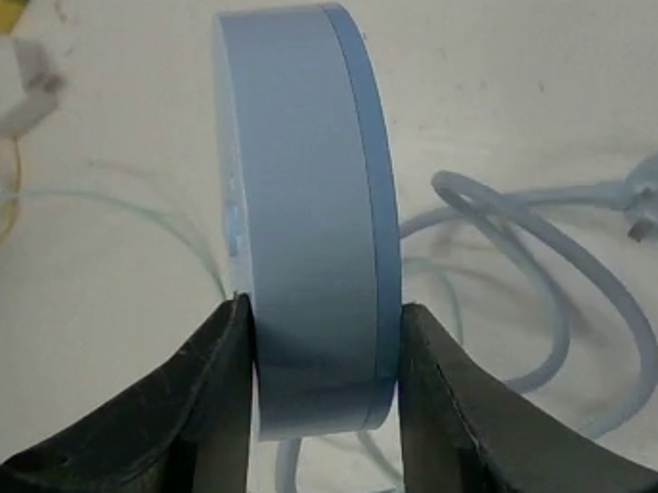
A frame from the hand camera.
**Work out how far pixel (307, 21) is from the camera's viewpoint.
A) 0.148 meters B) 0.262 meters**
A

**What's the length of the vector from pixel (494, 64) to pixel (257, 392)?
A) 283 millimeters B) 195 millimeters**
A

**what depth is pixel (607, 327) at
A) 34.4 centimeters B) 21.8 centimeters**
A

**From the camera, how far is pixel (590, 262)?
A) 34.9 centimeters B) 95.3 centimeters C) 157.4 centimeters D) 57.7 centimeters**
A

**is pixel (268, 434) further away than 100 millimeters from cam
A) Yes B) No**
A

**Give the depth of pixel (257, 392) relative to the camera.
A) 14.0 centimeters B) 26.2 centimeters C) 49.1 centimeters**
A

